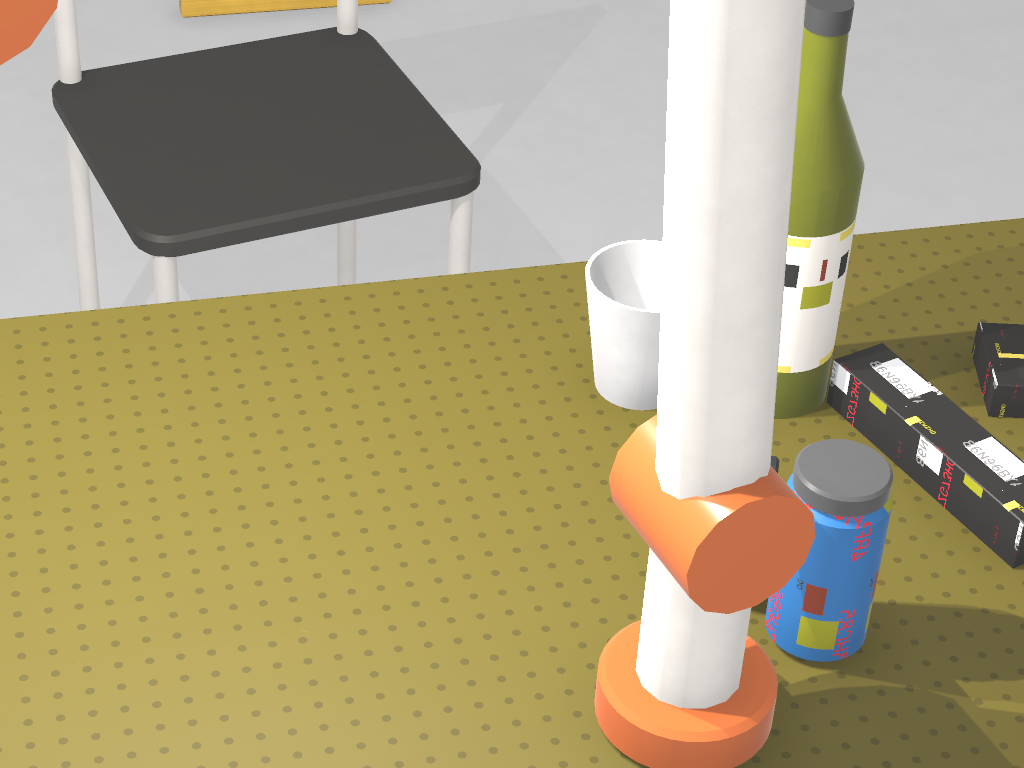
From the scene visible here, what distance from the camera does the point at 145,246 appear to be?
2512 mm

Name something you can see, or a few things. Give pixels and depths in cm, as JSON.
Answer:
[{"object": "jar", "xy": [838, 552], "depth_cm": 125.4}]

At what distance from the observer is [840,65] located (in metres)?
1.369

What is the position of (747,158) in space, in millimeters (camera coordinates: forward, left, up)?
(1002, -109, 104)

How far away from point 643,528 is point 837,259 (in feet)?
1.119

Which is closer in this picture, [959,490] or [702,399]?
[702,399]

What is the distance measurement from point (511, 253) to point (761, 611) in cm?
202.5

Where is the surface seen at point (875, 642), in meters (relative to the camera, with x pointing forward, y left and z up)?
(1.331, -0.222, -0.158)

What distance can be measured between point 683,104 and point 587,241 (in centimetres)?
237.8

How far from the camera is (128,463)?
4.699 ft

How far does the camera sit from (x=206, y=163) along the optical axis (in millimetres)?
2633

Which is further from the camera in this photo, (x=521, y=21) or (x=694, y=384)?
(x=521, y=21)

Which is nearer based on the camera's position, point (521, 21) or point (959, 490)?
point (959, 490)

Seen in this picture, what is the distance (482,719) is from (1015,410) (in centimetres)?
47.9

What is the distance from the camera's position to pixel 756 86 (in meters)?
0.978

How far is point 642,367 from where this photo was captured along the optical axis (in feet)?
4.841

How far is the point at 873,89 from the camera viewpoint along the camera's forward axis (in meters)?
3.805

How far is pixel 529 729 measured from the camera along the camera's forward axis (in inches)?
49.55
